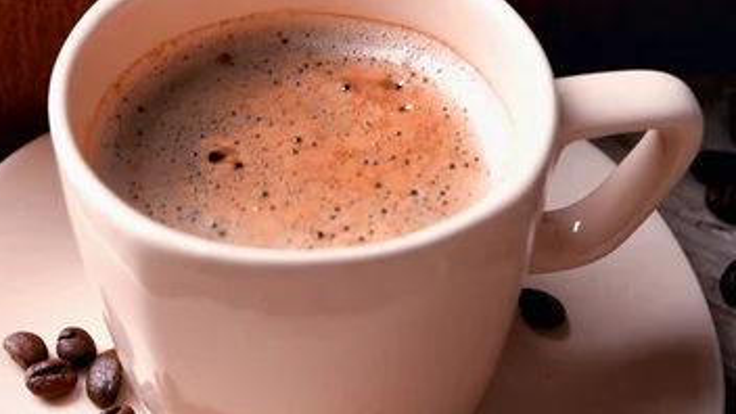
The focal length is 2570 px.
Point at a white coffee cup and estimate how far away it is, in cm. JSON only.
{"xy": [346, 310], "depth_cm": 37.7}
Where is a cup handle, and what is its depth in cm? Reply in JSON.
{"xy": [632, 174], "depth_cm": 41.7}
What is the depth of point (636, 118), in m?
0.40
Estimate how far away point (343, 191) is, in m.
0.40
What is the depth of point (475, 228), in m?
0.38
